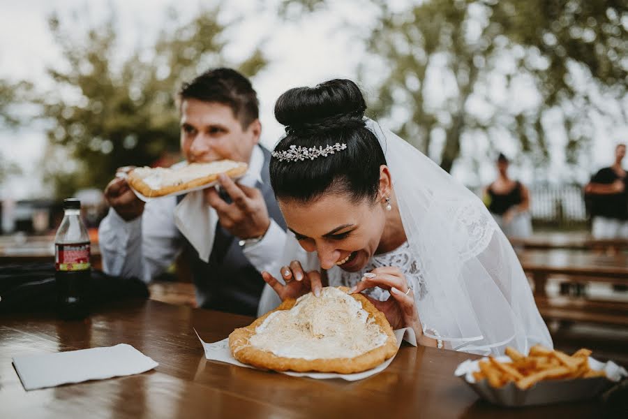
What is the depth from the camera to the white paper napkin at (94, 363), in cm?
123.2
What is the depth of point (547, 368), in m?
0.969
